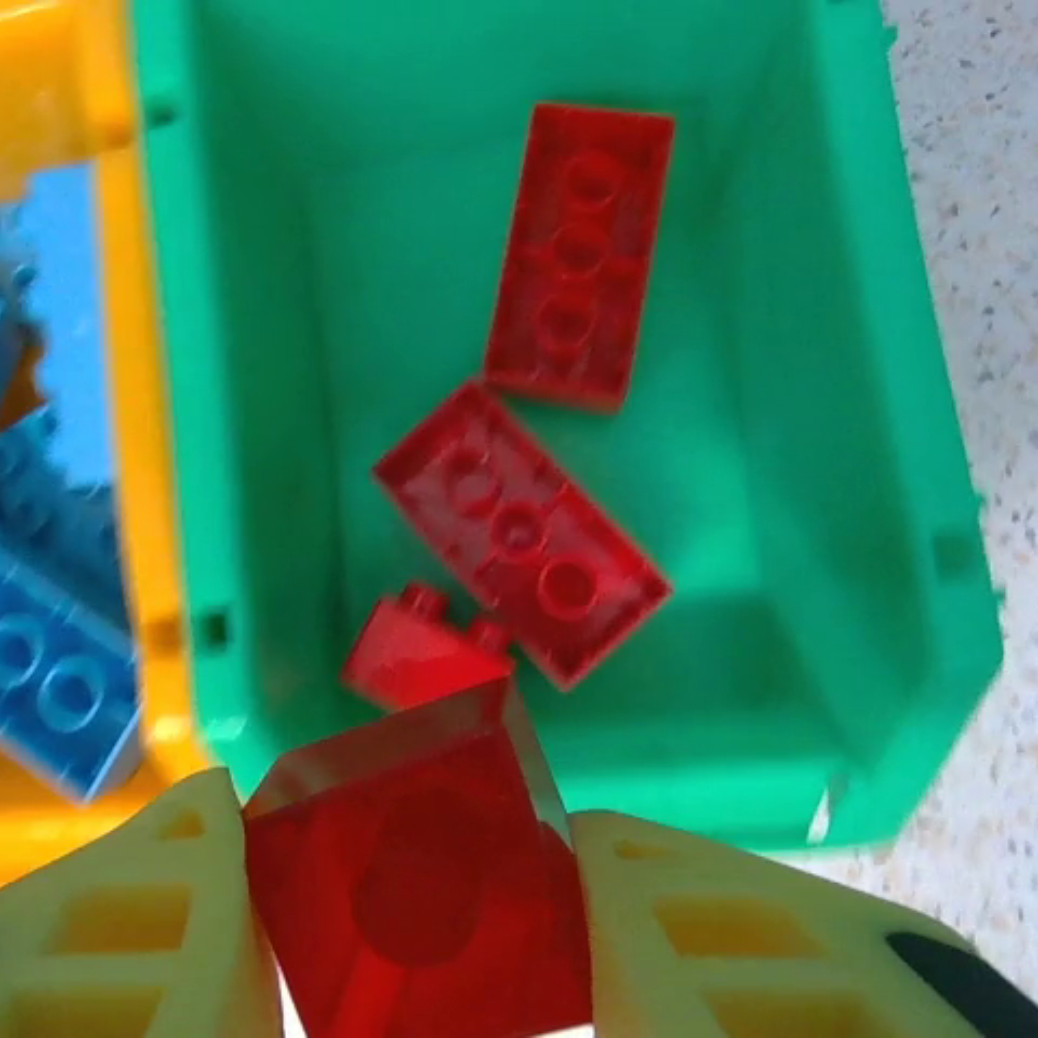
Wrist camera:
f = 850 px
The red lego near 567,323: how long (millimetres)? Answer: ~65 millimetres
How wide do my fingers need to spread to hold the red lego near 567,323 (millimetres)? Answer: ~31 millimetres
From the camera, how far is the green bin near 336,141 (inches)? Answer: ~7.9 inches
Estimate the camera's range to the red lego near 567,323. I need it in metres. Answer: ~0.188 metres
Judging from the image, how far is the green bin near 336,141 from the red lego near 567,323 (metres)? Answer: ~0.072 metres
